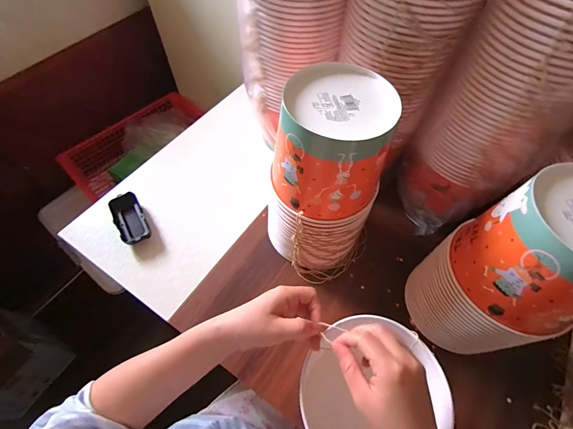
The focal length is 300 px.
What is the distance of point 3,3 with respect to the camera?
0.726m

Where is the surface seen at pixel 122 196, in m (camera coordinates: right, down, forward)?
(-0.321, -0.036, 0.587)

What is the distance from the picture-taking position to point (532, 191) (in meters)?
0.296

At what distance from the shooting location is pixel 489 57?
1.160 ft

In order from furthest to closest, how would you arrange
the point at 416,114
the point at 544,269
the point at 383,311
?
the point at 383,311 > the point at 416,114 > the point at 544,269

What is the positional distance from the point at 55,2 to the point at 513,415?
1393 millimetres

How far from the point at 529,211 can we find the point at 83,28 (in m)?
1.271

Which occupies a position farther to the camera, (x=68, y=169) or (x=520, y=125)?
(x=68, y=169)

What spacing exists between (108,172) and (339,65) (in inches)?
38.76

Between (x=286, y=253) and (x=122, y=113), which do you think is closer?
(x=286, y=253)

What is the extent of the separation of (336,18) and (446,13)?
150 mm

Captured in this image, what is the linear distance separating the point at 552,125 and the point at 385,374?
1.180ft

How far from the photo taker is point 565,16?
0.286 meters

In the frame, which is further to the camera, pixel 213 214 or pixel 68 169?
pixel 68 169

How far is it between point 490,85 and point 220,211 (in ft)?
1.606

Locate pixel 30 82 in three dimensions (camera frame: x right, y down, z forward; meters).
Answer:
(-0.676, -0.348, 0.793)

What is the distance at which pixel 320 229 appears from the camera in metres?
0.418

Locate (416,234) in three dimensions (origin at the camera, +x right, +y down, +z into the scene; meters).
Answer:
(0.255, 0.040, 0.588)

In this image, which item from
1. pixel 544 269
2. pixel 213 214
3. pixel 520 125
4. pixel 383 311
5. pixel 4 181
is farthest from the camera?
pixel 4 181

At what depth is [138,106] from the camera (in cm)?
110.8

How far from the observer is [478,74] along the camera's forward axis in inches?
14.66

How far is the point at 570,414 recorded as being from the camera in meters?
0.438

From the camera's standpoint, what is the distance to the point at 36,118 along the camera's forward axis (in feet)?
2.859
